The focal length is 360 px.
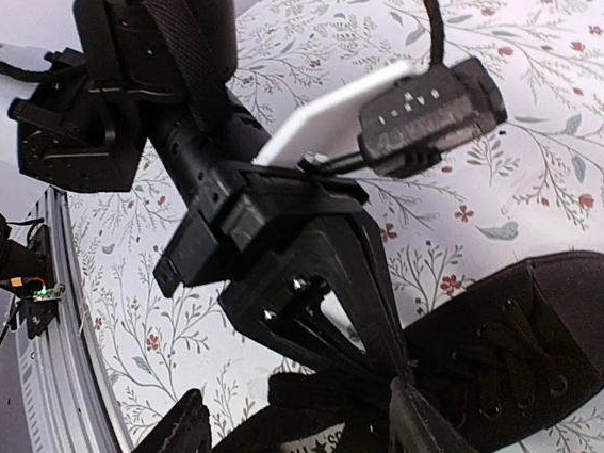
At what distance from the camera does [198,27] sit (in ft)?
0.402

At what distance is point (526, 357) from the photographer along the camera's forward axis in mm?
133

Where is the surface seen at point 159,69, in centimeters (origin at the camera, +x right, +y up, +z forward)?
(-6.1, 6.6, 13.6)

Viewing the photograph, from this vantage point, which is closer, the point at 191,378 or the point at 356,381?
the point at 356,381

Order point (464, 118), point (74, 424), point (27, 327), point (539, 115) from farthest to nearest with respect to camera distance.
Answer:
point (27, 327)
point (74, 424)
point (539, 115)
point (464, 118)

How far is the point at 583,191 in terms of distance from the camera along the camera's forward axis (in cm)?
19.2

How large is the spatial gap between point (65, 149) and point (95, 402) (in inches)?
9.98

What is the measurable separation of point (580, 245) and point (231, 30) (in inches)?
9.02

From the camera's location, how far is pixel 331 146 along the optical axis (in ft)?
0.484

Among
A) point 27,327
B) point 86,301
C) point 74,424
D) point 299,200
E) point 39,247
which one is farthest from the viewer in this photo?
point 39,247

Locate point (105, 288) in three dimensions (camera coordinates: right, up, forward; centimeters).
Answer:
(-21.1, -6.8, 34.9)

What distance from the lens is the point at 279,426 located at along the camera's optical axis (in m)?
0.165

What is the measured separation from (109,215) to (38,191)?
1.008 ft

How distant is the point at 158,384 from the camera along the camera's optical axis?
264mm

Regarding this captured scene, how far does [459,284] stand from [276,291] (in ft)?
0.413

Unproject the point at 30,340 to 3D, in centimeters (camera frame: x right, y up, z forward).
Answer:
(-36.0, -15.4, 37.3)

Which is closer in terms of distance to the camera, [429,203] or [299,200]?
[299,200]

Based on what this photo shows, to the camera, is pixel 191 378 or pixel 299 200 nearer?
pixel 299 200

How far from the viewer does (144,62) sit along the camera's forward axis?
0.438 ft

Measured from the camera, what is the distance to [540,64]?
24.8 cm

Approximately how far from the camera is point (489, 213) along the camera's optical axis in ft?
0.715

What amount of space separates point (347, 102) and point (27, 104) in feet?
0.549

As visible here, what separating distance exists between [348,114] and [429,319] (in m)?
0.113
